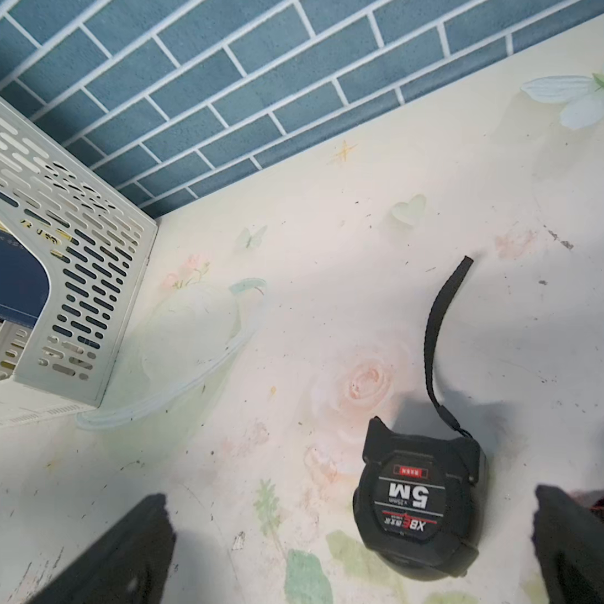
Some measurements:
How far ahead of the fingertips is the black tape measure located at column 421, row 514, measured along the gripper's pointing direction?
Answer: 63 millimeters ahead.
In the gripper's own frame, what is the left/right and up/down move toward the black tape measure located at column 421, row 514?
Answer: It's 40 millimeters to the right and 94 millimeters down.
